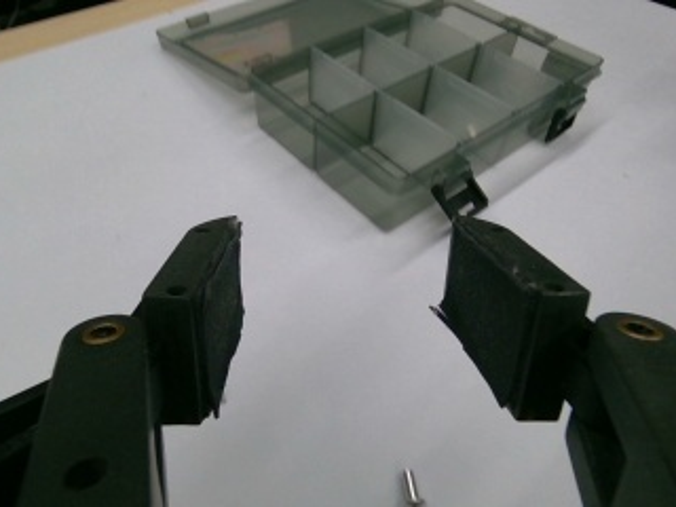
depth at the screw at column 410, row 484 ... 7 inches
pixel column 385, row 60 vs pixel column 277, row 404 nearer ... pixel column 277, row 404
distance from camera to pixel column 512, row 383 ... 3 inches
